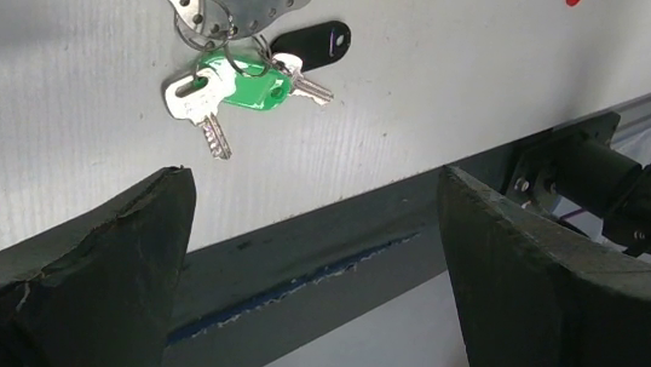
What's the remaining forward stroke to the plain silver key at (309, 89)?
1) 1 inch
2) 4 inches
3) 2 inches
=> 2) 4 inches
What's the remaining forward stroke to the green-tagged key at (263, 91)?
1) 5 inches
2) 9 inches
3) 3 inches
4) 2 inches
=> 3) 3 inches
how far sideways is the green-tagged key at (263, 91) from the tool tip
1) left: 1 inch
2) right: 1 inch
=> 1) left: 1 inch
